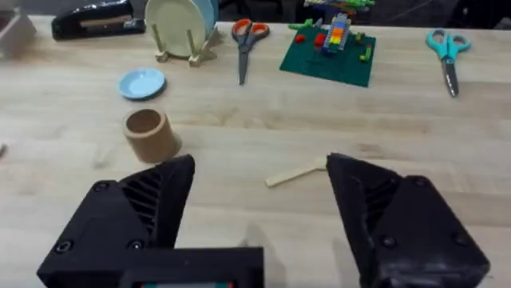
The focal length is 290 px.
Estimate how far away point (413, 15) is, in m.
2.187
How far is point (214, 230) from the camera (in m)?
0.349
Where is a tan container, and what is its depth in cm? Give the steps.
Position in the image: (150, 135)
Endpoints: (131, 145), (170, 124)
Size in the image = sqrt((170 - 131)**2 + (145 - 124)**2) = 44 px
True size ~ 5.8 cm
Depth = focal length * true size / size in the image = 290 * 5.8 / 44 = 38.2 cm
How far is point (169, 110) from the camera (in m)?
0.479
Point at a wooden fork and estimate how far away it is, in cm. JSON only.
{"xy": [297, 174], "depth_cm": 39.2}
